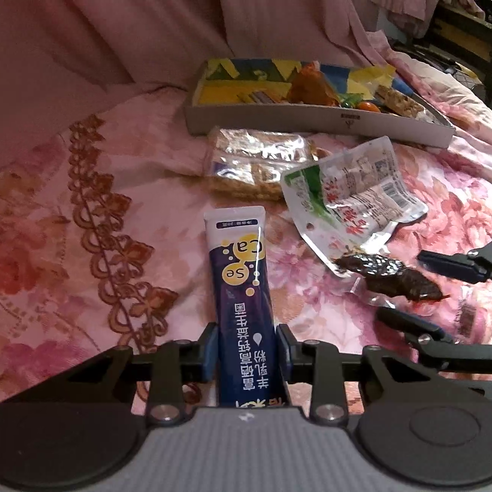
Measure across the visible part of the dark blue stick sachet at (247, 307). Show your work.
Physical span: about 3.2 cm
Edge pixels: (215, 310), (270, 305)
Span in pixels = sqrt((270 - 215)^2 + (310 - 305)^2) = 55 px
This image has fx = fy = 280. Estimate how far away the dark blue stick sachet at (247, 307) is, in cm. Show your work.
Depth = focal length * physical span / span in pixels = 280 * 3.2 / 55 = 16.3 cm
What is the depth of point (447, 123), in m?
0.287
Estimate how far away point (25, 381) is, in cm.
12.4
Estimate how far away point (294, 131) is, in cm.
29.3
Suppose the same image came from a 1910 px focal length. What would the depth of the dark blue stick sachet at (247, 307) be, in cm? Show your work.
Depth = focal length * physical span / span in pixels = 1910 * 3.2 / 55 = 111.1 cm
